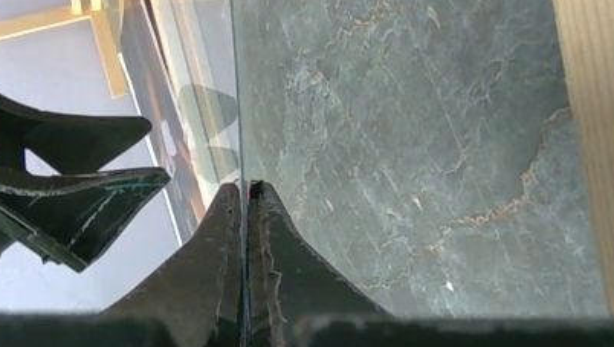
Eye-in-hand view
Please tell me the depth of the spot at (x=54, y=248) as seen from the camera. Give it in m.
Answer: Approx. 0.414 m.
What's the distance from my viewpoint to the spot at (x=562, y=243) in m?
Answer: Approx. 0.136 m.
Between the spot at (x=442, y=90) and the spot at (x=14, y=291), which is further from where the shot was taken?
Answer: The spot at (x=14, y=291).
Given the spot at (x=141, y=204) and the spot at (x=306, y=298), return the one farther from the camera.
Answer: The spot at (x=141, y=204).
How far is the spot at (x=71, y=288) from me, looking through this camera in m?
Answer: Approx. 0.890 m.
Distance between the spot at (x=141, y=204) and the spot at (x=54, y=248) please
Give it in m.
Answer: Approx. 0.062 m.
